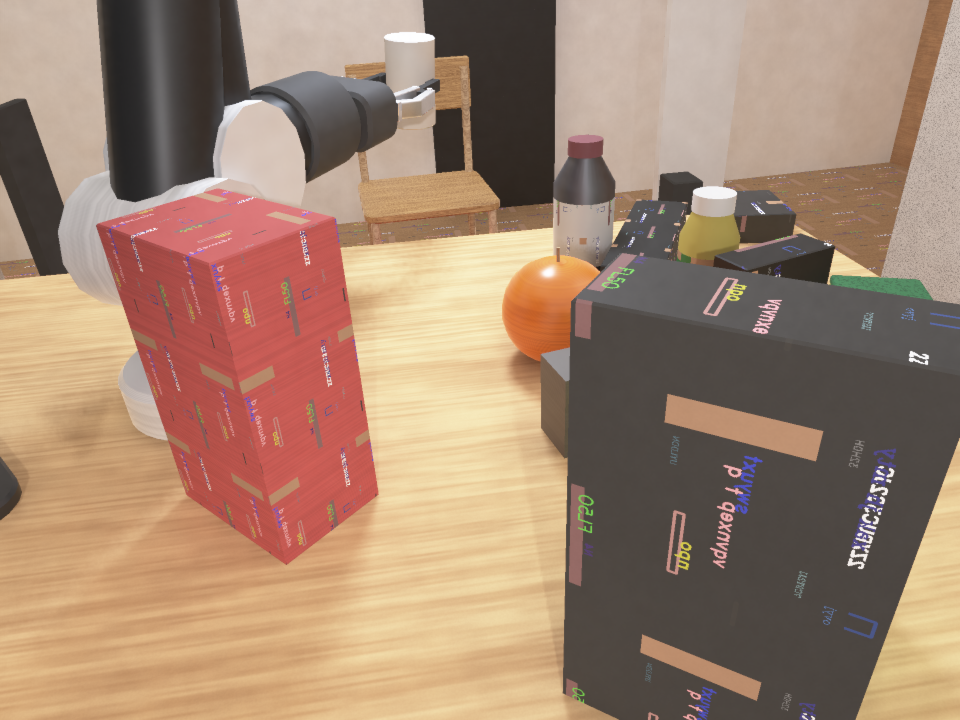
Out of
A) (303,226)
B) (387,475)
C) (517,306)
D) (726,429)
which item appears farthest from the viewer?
(517,306)

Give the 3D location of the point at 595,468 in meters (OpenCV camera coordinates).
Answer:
(0.036, 0.034, 0.218)

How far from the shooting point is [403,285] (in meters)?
0.645

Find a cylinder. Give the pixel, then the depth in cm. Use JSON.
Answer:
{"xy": [410, 69], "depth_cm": 65.4}

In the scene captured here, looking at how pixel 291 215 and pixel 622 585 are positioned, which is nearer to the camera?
pixel 622 585

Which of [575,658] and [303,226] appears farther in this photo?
[303,226]

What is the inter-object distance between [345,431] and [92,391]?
0.261 meters

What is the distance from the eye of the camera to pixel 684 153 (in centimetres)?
217.8

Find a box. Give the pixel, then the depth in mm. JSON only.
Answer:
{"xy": [249, 360], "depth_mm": 296}

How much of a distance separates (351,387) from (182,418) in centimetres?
8.8

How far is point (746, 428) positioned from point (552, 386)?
0.224m

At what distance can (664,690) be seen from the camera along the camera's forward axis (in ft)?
0.820

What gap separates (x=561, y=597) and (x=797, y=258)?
27.2 centimetres

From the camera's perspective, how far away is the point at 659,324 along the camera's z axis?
0.184 m

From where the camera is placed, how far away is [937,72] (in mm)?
1587

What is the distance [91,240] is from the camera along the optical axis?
401 millimetres

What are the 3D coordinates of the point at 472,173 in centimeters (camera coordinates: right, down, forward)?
(-2.7, -67.8, 253.6)

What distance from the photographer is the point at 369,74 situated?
233.7cm

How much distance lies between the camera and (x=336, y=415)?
348mm
